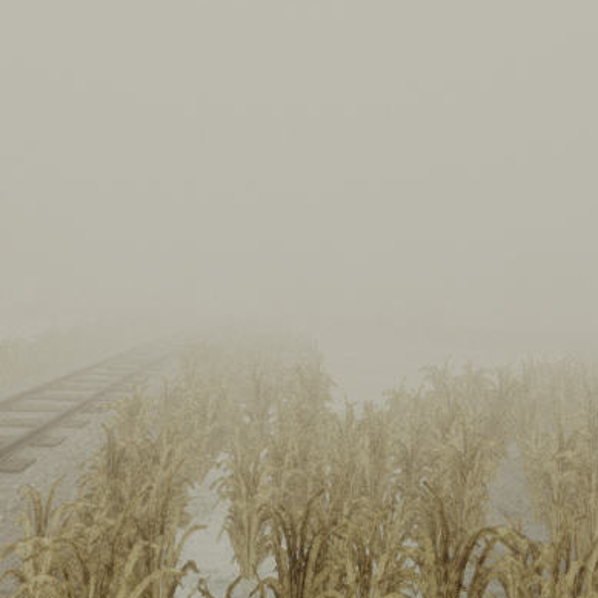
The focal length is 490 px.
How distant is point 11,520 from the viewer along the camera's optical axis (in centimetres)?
605

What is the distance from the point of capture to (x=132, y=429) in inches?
307

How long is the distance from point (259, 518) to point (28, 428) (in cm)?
603

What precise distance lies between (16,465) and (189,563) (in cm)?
452

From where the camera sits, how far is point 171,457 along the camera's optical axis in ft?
20.8

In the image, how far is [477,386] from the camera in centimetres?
1264

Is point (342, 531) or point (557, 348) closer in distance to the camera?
point (342, 531)

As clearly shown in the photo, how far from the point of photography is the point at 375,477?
6.78 meters

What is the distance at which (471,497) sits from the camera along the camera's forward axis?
613cm

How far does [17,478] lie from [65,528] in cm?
319

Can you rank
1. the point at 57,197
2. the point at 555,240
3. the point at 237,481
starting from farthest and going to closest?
the point at 57,197 > the point at 555,240 > the point at 237,481

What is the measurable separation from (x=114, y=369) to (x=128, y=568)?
47.4 feet

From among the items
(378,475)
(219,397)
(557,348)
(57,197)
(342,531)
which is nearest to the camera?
(342,531)

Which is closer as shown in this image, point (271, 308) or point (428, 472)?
point (428, 472)

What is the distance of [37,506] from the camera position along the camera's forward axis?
4322mm

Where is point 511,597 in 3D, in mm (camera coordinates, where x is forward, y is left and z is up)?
(4560, -2154, -3026)

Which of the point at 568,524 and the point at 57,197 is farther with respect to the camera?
the point at 57,197
